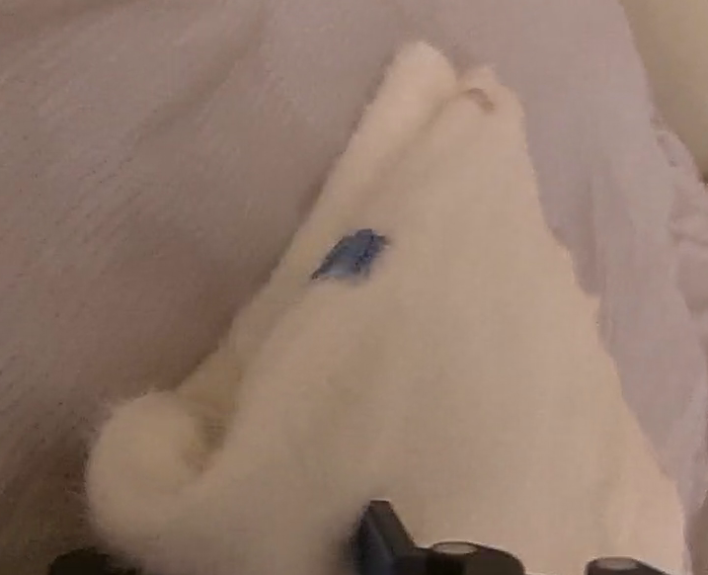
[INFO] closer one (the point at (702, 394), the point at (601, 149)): The point at (601, 149)
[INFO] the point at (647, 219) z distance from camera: 22 inches
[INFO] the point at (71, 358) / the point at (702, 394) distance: 23 inches
